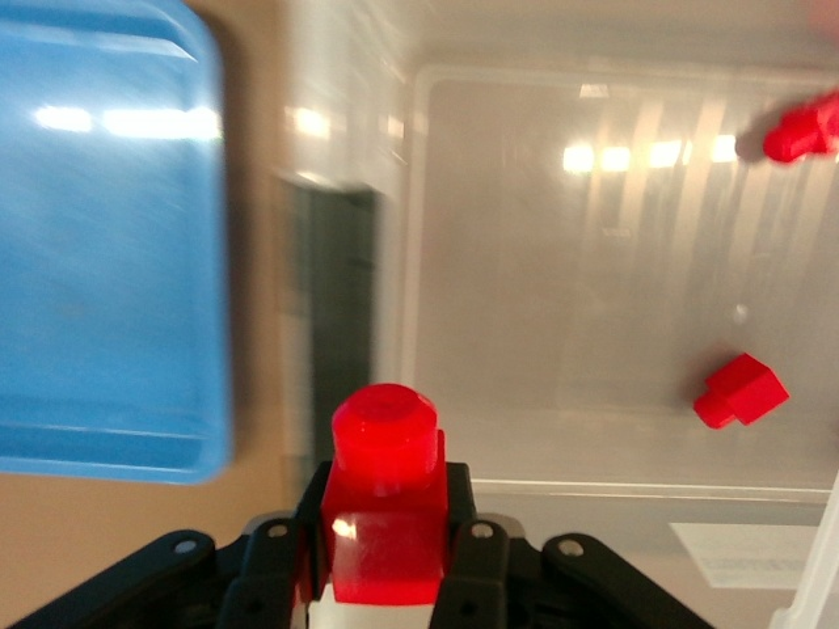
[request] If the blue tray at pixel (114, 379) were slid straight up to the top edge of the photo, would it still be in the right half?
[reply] No.
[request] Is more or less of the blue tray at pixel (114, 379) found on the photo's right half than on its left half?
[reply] Less.
